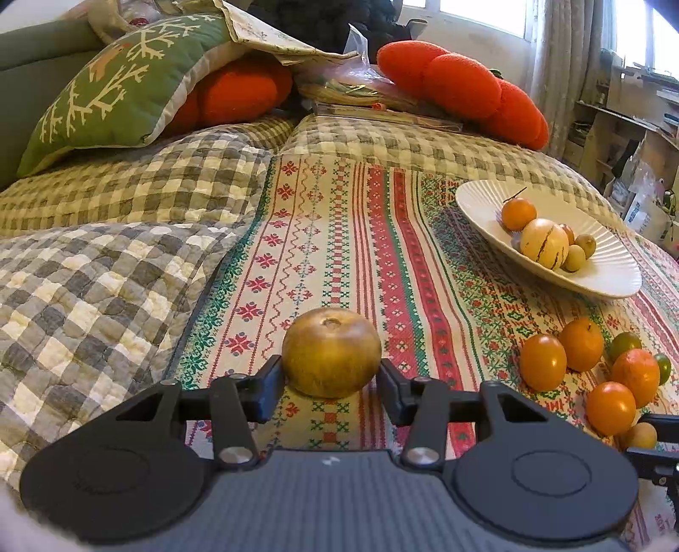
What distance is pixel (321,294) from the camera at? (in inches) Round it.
9

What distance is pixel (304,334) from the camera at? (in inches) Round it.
6

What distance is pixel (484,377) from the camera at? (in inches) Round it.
7

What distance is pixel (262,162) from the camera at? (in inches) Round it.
11

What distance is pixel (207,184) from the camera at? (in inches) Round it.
10

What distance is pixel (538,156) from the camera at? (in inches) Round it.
16

